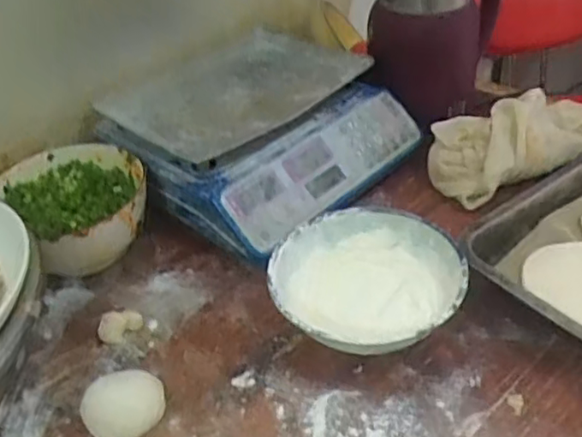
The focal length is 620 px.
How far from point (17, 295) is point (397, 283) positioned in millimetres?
322

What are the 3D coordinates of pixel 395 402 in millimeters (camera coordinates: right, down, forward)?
(87, 152, 518)

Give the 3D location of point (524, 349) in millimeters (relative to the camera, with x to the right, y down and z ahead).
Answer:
(206, 115, 551)

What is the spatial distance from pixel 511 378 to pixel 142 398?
0.307 metres

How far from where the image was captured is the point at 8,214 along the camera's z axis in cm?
52.8

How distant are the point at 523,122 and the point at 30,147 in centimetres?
57.9

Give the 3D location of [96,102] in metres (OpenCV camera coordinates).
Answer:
(-0.227, -0.135, 0.727)

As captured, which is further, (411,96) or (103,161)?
(411,96)

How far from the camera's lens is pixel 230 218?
2.045ft

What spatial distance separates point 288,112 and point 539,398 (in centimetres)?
39.4

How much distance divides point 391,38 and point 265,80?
0.167 m

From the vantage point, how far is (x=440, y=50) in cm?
77.4

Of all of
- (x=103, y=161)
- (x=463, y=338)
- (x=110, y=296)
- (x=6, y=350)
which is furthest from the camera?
(x=103, y=161)

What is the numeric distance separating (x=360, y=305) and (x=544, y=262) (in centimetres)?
18.9

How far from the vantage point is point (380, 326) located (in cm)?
55.1

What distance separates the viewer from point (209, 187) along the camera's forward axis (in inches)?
24.94

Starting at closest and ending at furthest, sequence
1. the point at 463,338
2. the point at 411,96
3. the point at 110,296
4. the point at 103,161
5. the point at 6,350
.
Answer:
1. the point at 6,350
2. the point at 463,338
3. the point at 110,296
4. the point at 103,161
5. the point at 411,96

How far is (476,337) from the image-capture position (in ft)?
1.847

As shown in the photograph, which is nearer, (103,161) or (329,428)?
(329,428)

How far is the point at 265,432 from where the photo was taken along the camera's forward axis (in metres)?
0.505

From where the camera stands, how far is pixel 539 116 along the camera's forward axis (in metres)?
0.726

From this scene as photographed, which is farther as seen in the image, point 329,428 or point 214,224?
point 214,224

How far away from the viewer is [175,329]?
0.593 m
